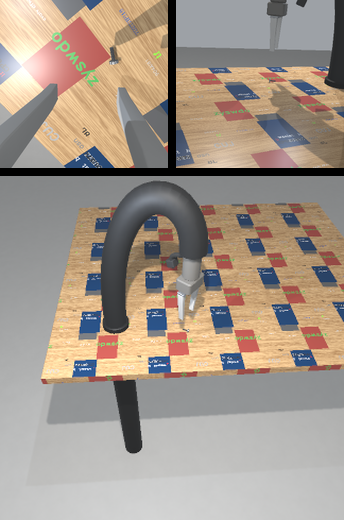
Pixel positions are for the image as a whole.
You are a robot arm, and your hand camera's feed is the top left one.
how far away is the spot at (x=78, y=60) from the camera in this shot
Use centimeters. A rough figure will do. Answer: 25 cm.
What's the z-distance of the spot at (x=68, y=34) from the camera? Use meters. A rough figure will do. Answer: 0.24 m.
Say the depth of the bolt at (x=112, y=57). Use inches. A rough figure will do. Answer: 9 in.
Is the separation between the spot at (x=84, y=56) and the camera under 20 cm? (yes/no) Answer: No.
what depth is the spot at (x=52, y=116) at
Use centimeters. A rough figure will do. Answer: 28 cm.
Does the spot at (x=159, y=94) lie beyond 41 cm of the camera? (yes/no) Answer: No.
